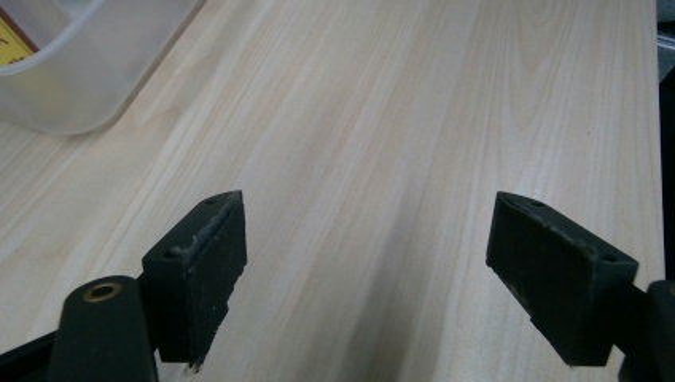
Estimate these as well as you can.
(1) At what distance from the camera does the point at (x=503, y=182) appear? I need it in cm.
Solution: roughly 16.3 cm
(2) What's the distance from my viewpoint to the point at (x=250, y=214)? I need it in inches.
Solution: roughly 6.0 in
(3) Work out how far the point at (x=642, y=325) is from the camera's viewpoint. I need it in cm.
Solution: roughly 6.2 cm
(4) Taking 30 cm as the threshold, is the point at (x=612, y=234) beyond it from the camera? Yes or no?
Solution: no
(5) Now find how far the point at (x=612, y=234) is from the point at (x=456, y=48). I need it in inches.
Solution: roughly 4.9 in
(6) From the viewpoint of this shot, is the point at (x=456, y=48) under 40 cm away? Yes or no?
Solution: yes
